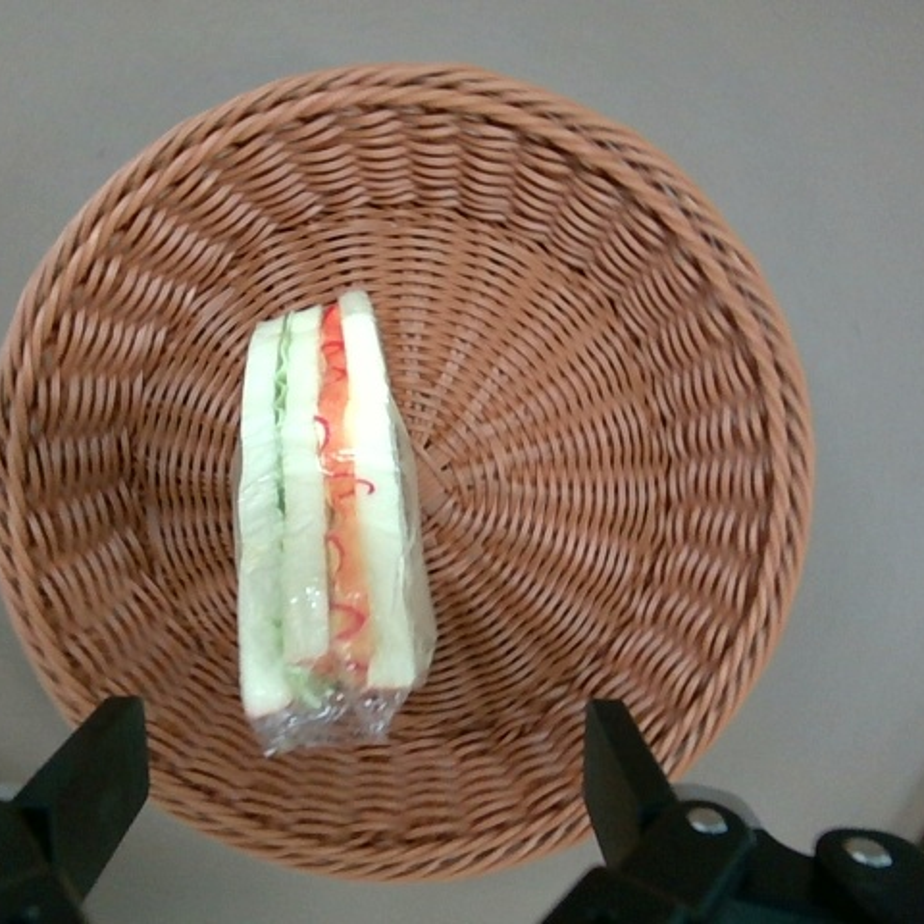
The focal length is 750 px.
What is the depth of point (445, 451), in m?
0.300
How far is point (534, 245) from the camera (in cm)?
29.6
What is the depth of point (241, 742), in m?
0.300
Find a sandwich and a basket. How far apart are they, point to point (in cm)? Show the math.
Sandwich: at (326, 520), depth ≈ 21.9 cm
Basket: at (615, 482), depth ≈ 30.5 cm
Difference in the image plane ≈ 10.7 cm
Depth difference = 30.5 - 21.9 = 8.6 cm
Total distance = sqrt(difference in the image plane^2 + depth difference^2) = sqrt(10.7^2 + 8.6^2) = 13.7 cm
